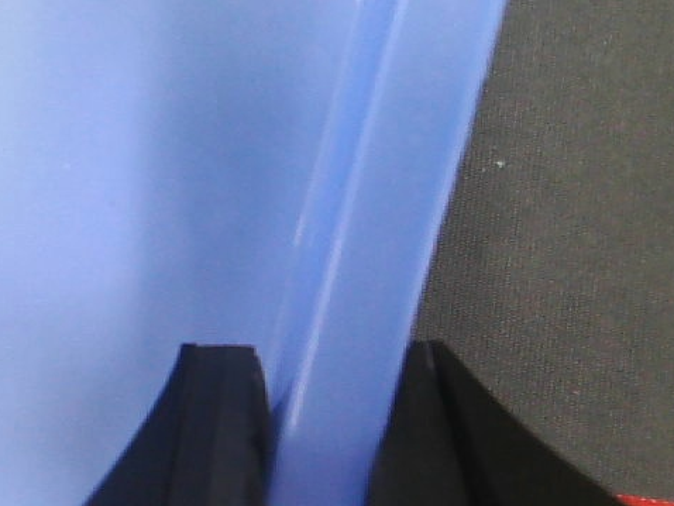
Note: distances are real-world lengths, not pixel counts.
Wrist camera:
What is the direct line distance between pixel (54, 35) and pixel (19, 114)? 20 mm
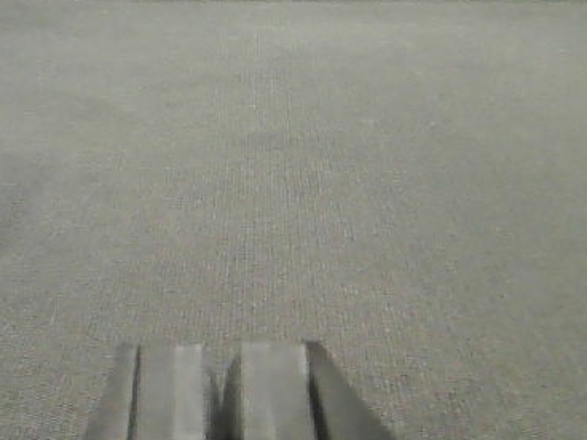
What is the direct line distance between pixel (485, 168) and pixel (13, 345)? 316 mm
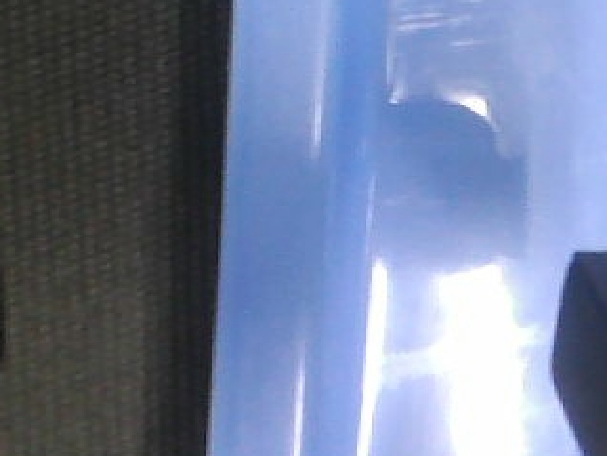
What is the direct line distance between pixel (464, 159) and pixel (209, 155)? 44 mm
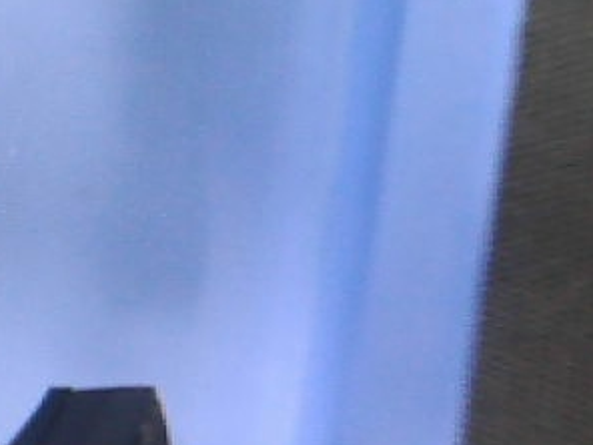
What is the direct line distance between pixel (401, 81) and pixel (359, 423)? 46 mm
